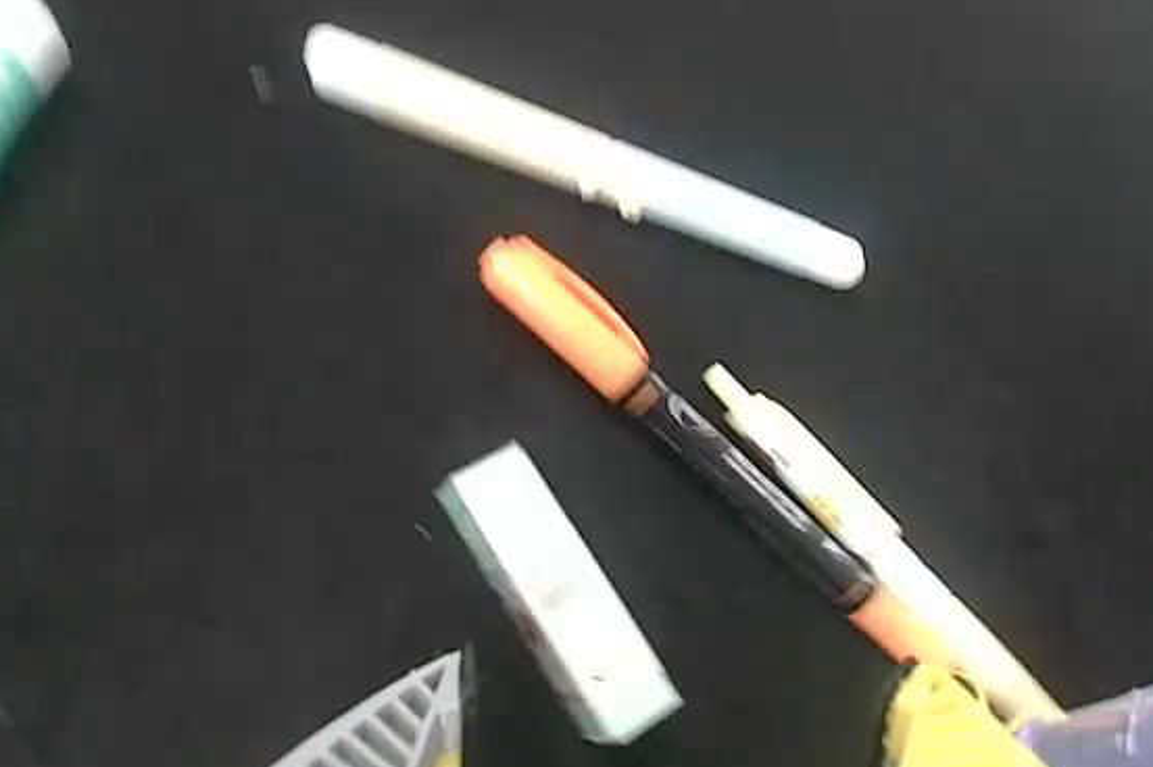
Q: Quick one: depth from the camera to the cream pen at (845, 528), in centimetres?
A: 22.2 cm
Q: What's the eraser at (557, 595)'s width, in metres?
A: 0.020 m
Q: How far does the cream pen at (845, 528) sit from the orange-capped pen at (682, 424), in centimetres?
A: 4.6 cm
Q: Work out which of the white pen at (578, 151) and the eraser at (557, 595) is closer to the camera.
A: The eraser
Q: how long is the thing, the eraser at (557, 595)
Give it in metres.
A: 0.064 m
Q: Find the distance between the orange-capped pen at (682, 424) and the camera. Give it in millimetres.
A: 216 mm
